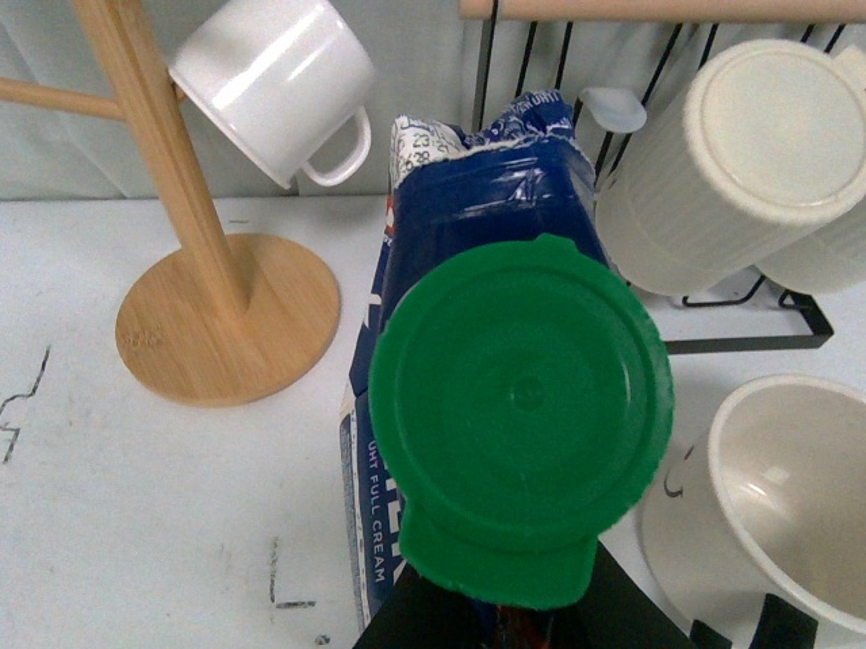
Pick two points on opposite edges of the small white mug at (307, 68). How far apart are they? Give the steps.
Physical size: about 6.5 cm
Endpoints: (233, 143), (348, 27)
Apparent size = sqrt((348 - 233)^2 + (143 - 27)^2) = 163 px
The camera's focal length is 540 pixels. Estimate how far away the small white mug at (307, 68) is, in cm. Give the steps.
Depth = focal length * physical size / apparent size = 540 * 6.5 / 163 = 21.5 cm
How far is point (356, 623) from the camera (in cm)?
22.8
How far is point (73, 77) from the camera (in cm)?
28.5
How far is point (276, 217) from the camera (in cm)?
37.8
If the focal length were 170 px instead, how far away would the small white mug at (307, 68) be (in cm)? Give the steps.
Depth = focal length * physical size / apparent size = 170 * 6.5 / 163 = 6.8 cm
